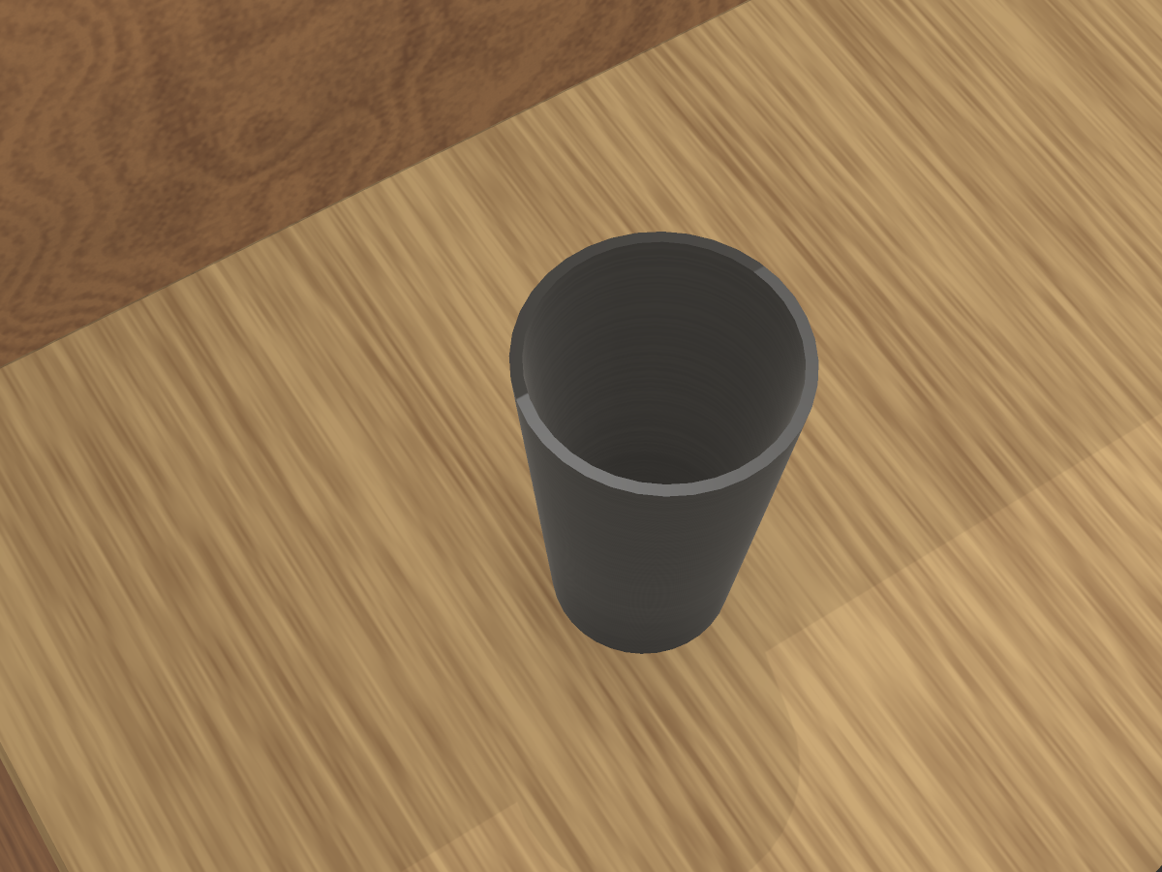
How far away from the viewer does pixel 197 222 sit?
65.0 cm

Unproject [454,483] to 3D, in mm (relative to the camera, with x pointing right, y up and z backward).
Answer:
(-36, -14, -569)

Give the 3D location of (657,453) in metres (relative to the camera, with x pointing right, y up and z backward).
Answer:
(0.021, -0.005, -0.546)

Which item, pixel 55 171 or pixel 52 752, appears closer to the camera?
pixel 52 752

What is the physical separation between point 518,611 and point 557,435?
0.202ft

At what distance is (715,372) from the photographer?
1.665 feet

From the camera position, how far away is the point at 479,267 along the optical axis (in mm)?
605

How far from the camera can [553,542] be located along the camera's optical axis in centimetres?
50.4

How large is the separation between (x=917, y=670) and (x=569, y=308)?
148 millimetres

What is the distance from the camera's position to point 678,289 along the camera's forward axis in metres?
0.487

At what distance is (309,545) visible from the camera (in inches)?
21.97

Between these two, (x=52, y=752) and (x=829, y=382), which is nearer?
(x=52, y=752)

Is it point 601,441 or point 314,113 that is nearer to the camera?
point 601,441

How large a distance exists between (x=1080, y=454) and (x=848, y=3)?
0.179 meters

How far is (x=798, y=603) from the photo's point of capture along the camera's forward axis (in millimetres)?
552

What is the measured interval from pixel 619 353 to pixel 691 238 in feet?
0.148

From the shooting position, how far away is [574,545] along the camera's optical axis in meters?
0.488
